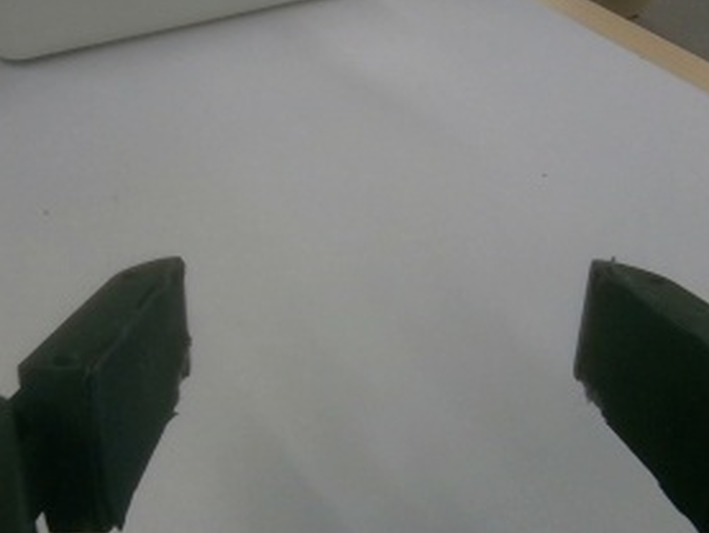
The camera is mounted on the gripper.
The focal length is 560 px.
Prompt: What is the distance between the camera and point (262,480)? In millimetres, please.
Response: 176 millimetres

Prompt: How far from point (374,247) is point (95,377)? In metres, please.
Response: 0.187 metres

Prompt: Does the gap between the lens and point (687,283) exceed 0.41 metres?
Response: Nope

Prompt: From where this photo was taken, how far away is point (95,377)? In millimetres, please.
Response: 64 millimetres

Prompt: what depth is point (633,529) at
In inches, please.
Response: 7.2 inches

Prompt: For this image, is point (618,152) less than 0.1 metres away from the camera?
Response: Nope

